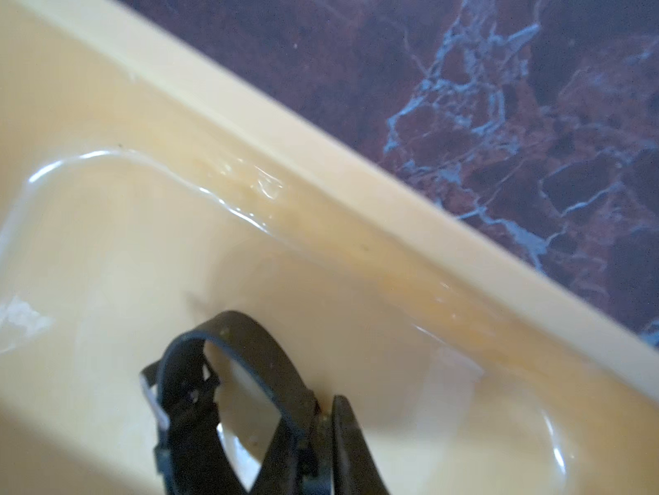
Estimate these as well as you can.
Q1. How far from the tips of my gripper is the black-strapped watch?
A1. 2.0 centimeters.

